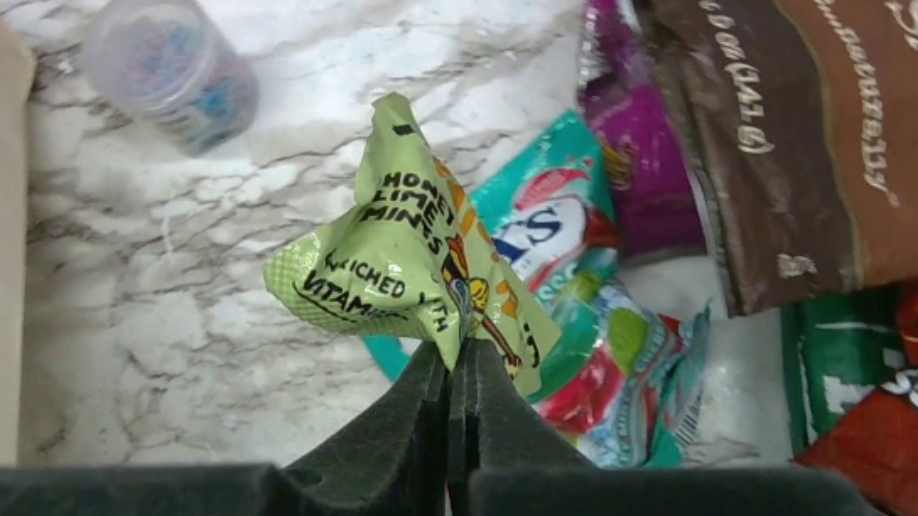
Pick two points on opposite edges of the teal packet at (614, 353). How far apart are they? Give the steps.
True size ≈ 13.8 cm
Endpoints: (500, 173), (681, 457)
Apparent size = √((681 - 500)² + (457 - 173)²) = 337 px
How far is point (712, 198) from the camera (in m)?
0.17
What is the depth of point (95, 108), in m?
0.34
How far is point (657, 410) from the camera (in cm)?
24.9
